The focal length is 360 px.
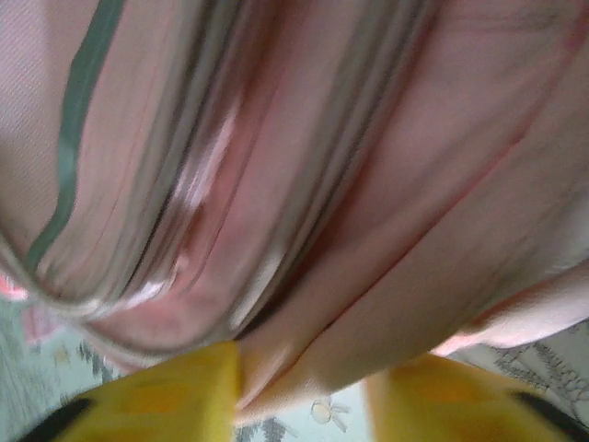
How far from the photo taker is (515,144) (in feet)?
0.283

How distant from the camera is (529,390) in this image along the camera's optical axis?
64 mm

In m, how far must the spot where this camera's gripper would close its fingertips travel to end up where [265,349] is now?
0.012

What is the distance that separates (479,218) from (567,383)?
66 mm

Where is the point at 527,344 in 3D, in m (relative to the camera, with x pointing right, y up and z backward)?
(0.072, -0.039, -0.112)

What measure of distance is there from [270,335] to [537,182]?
7.8cm

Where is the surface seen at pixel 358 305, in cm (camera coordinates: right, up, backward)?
(1.6, -2.1, -9.1)

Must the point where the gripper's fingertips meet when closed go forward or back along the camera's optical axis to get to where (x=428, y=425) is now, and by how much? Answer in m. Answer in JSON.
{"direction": "back", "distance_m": 0.038}

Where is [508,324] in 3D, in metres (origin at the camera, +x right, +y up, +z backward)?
(0.054, -0.026, -0.091)

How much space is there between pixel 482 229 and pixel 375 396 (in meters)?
0.046

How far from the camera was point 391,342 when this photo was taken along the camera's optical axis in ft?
0.277

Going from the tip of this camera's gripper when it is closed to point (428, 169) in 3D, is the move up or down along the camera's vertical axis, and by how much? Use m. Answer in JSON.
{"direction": "up", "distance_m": 0.049}

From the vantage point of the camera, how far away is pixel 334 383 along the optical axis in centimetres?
8.9

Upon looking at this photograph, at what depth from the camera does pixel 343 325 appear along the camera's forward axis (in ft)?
0.299

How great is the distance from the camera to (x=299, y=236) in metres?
0.104

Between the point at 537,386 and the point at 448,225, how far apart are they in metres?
0.066

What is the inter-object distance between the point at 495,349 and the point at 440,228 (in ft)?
0.188

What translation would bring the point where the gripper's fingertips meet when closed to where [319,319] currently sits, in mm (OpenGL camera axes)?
(5, 9, -3)

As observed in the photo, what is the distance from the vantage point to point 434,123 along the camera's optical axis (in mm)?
95

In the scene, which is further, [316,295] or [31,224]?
[31,224]

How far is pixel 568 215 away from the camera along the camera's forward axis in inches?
3.14

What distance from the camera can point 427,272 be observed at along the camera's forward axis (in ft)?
0.283

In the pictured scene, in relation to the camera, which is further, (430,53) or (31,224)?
(31,224)

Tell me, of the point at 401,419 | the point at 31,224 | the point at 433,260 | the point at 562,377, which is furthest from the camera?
the point at 31,224

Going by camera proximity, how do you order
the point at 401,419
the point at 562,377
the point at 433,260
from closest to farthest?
the point at 401,419, the point at 433,260, the point at 562,377

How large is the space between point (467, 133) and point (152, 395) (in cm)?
9.4

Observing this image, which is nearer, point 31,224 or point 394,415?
point 394,415
